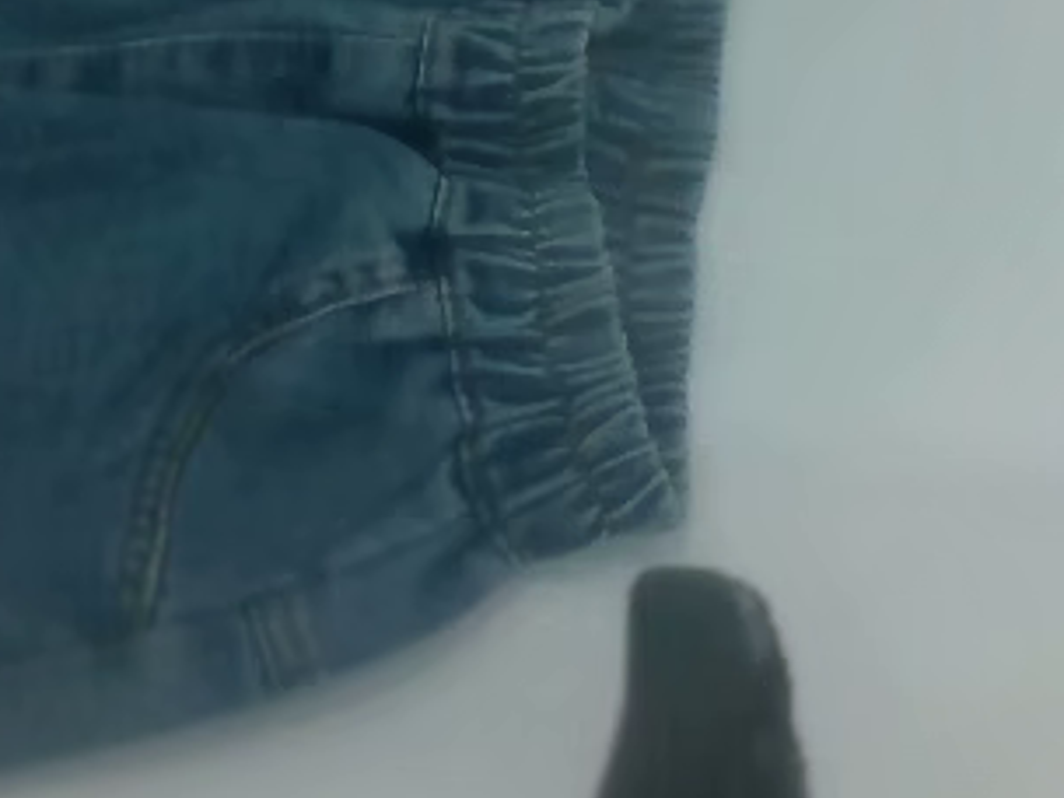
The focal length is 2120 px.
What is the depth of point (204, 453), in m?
0.47
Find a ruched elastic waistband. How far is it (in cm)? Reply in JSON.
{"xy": [565, 201], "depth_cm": 51.9}
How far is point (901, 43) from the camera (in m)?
0.57
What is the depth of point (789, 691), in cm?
45.4
